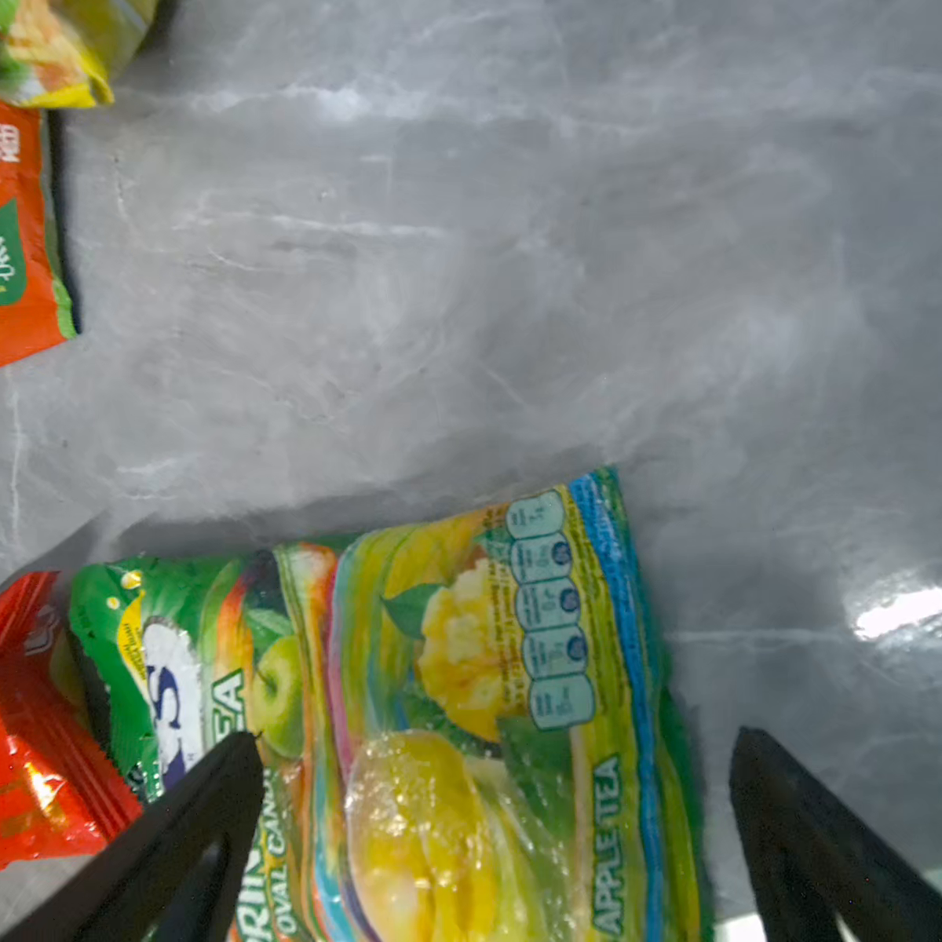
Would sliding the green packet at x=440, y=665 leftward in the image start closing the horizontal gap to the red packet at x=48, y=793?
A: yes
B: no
A: yes
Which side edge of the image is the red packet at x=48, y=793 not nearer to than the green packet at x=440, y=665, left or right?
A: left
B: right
B: right
